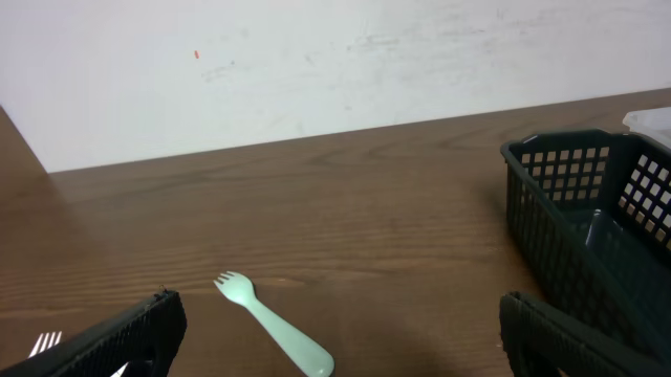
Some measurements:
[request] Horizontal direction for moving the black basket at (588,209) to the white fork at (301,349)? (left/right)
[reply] left
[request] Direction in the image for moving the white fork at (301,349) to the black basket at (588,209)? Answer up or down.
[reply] up
